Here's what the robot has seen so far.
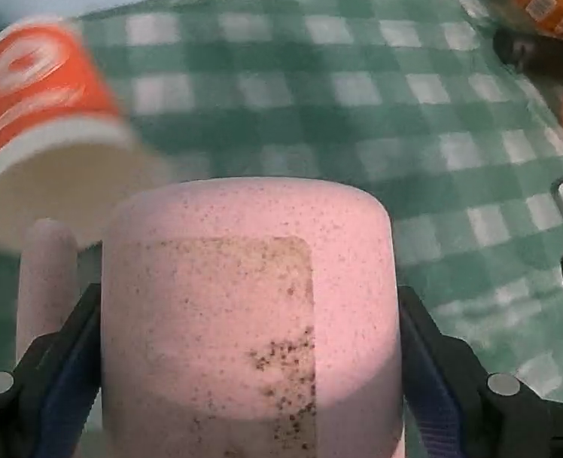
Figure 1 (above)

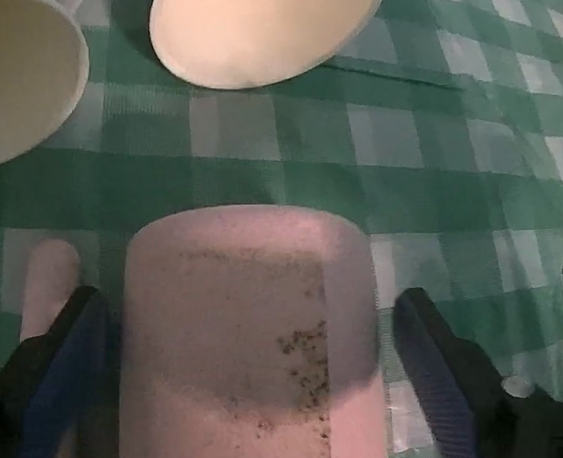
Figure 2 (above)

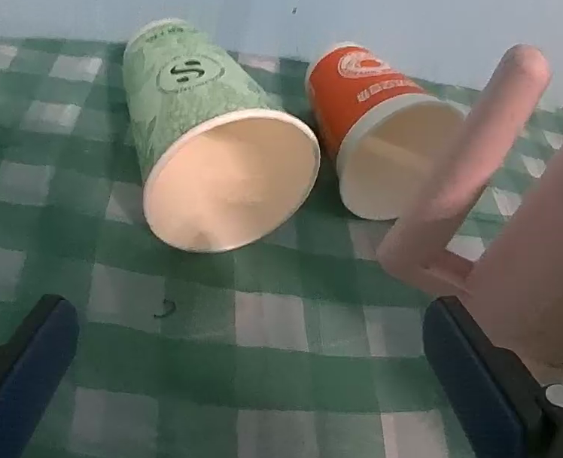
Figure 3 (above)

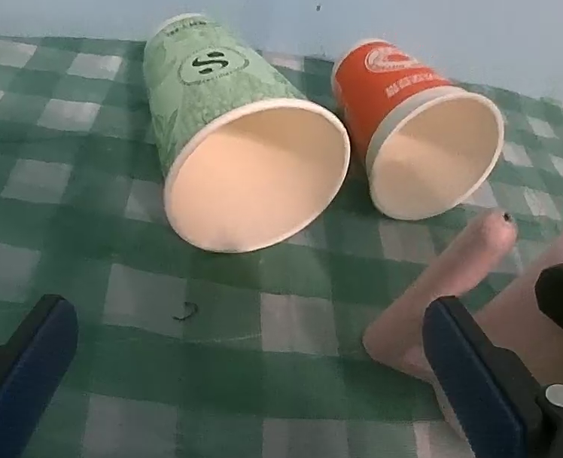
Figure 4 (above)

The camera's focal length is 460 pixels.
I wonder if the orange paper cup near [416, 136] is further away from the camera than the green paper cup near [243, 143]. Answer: yes
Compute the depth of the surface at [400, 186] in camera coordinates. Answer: 27.7cm
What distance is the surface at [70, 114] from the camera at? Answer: 26.5cm
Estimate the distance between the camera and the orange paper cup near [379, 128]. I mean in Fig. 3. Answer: 24.7cm
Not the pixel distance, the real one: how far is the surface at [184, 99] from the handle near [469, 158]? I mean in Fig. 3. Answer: 12.8cm
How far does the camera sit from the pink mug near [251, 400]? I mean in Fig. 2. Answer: 8.8cm
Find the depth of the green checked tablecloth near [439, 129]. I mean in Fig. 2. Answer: 21.9cm
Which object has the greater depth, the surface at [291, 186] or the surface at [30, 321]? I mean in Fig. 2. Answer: the surface at [291, 186]
